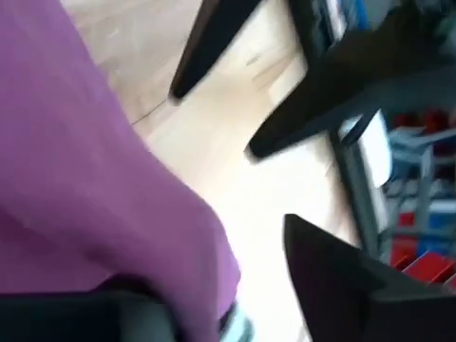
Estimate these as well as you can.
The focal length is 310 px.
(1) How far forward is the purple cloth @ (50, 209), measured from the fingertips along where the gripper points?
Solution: 0.5 in along the approach axis.
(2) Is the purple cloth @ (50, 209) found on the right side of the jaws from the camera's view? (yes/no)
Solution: No.
